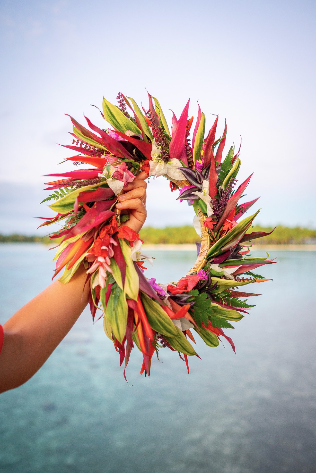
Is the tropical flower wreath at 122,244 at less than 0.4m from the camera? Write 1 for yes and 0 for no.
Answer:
0
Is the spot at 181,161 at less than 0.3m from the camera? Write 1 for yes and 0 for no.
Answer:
0
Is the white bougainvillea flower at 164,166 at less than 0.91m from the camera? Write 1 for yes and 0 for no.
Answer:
1
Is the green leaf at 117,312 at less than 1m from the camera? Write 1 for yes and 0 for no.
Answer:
1
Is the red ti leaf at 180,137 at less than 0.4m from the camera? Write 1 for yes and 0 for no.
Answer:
0
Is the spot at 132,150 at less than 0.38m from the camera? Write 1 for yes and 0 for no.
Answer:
0
